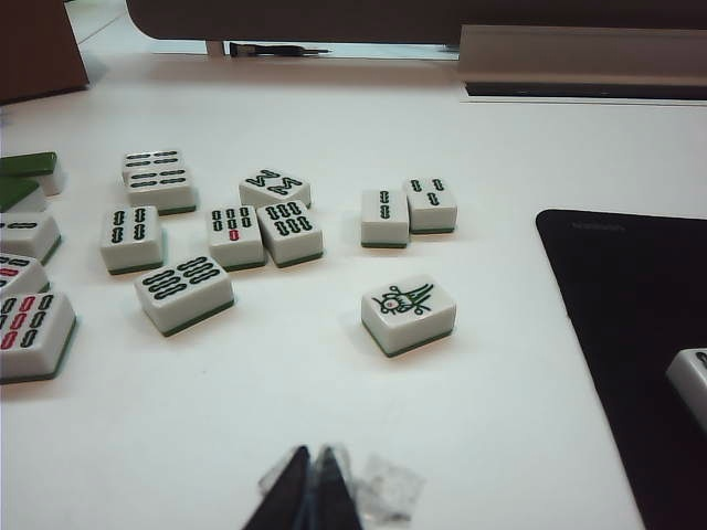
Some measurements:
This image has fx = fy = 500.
Of the spot at pixel (355, 161) and the spot at pixel (93, 367), the lower depth value goes to the spot at pixel (93, 367).
The distance between the lens and the spot at pixel (341, 391) is 0.25 meters.
Between the spot at pixel (307, 279) and the spot at pixel (18, 459), the one lying at greater depth is the spot at pixel (307, 279).
In this image, the depth of the spot at pixel (614, 137) is roughly 0.50 meters.
The depth of the spot at pixel (603, 370) is 0.26 meters.
